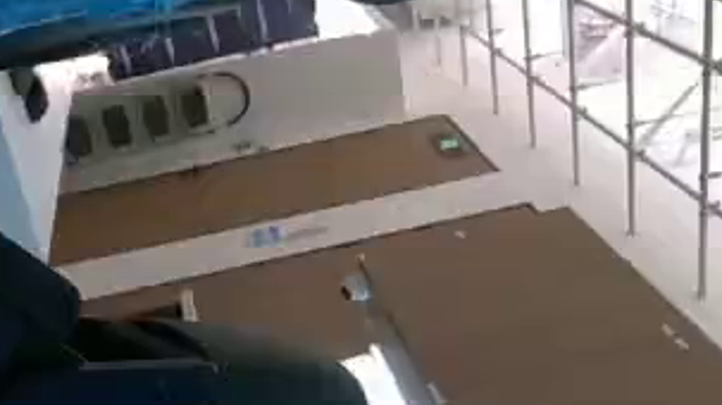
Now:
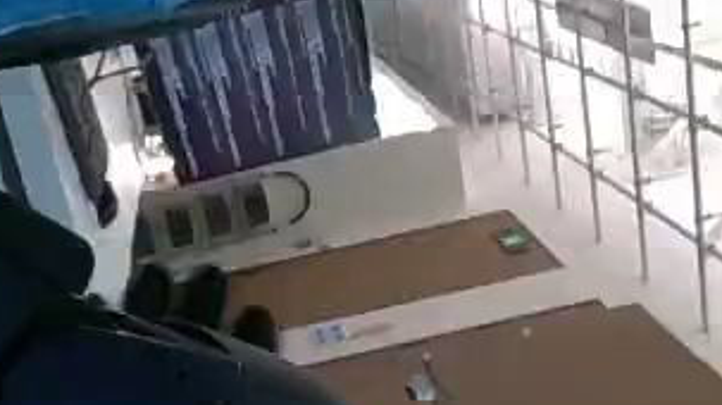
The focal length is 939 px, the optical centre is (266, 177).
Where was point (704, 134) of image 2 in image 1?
[640, 41]
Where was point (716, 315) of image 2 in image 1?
[642, 219]
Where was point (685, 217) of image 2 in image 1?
[617, 123]
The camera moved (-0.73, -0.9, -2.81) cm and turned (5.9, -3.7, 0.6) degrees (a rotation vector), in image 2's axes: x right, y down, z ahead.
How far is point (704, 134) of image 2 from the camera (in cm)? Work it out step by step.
Same point in image 1: (640, 41)
Lens distortion: small
Corrected for the turn = (640, 41) rotated by (-5.9, 3.7, -0.6) degrees = (707, 132)
Shift in x = 707 − 704 = 3 px, too small to triangulate
Estimated depth ≈ 383.1 cm
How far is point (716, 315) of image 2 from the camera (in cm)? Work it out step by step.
Same point in image 1: (642, 219)
Lens distortion: small
Corrected for the turn = (642, 219) rotated by (-5.9, 3.7, -0.6) degrees = (720, 315)
Shift in x = 720 − 716 = 4 px, too small to triangulate
Estimated depth ≈ 355.7 cm
